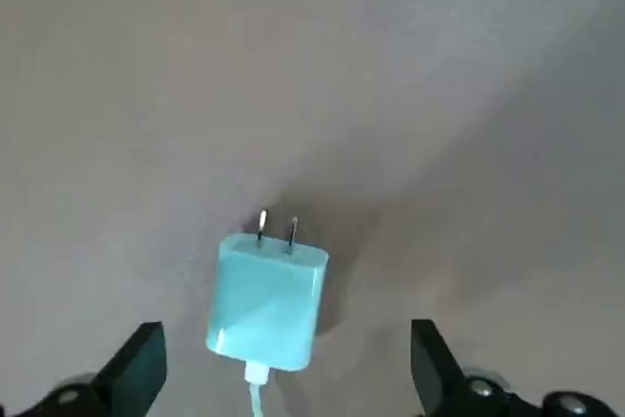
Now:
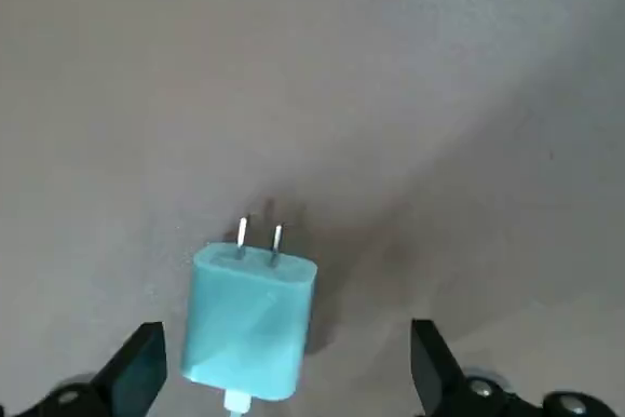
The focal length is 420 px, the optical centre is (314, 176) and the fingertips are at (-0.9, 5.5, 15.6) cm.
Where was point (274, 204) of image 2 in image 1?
[287, 200]
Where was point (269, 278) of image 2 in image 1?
[285, 263]
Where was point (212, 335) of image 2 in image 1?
[234, 313]
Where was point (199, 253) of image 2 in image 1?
[222, 241]
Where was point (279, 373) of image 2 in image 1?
[294, 346]
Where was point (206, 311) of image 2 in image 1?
[229, 292]
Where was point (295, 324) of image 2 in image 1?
[308, 304]
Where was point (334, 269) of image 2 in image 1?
[342, 256]
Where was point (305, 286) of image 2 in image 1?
[317, 271]
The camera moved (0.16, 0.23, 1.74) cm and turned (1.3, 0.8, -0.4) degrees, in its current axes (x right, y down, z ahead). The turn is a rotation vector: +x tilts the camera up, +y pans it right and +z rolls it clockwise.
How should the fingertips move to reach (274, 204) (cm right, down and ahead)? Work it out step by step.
Same point in image 1: (287, 200)
Lens distortion: small
Corrected for the turn = (287, 200) rotated by (-1.3, -0.8, 0.4) degrees = (281, 209)
Shift in x = 281 - 274 = 7 px, too small to triangulate
Estimated depth ≈ 15.8 cm
Right of the camera = (x - centre x) * depth / focal length = (274 - 314) * 15.8 / 420 = -1.5 cm
Down from the camera = (y - centre y) * depth / focal length = (204 - 176) * 15.8 / 420 = 1.1 cm
Offset = (right, down, depth) - fingertips = (-1.5, 1.1, 15.8) - (-0.9, 5.5, 15.6) = (-0.6, -4.4, 0.2) cm
Is that point where the fingertips would close? no
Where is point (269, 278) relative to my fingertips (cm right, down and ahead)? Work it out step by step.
Same point in image 1: (285, 263)
Lens distortion: small
Corrected for the turn = (285, 263) rotated by (-1.3, -0.8, 0.4) degrees = (278, 273)
Shift in x = 278 - 269 = 9 px, too small to triangulate
Estimated depth ≈ 13.7 cm
Right of the camera = (x - centre x) * depth / focal length = (269 - 314) * 13.7 / 420 = -1.5 cm
Down from the camera = (y - centre y) * depth / focal length = (278 - 176) * 13.7 / 420 = 3.3 cm
Offset = (right, down, depth) - fingertips = (-1.5, 3.3, 13.7) - (-0.9, 5.5, 15.6) = (-0.6, -2.2, -1.9) cm
Is that point where the fingertips would close? no
